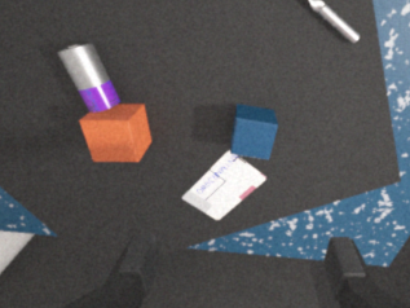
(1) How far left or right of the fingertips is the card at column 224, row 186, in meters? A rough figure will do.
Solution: 0.02 m left
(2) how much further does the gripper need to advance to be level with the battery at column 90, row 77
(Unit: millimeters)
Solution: 122 mm
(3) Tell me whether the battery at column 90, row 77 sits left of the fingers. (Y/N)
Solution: Y
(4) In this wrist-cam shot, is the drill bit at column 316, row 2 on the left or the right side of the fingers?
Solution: Right
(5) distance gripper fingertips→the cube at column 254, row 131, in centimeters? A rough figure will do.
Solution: 11 cm
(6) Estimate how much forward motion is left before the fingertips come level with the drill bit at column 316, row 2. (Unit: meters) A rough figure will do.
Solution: 0.14 m
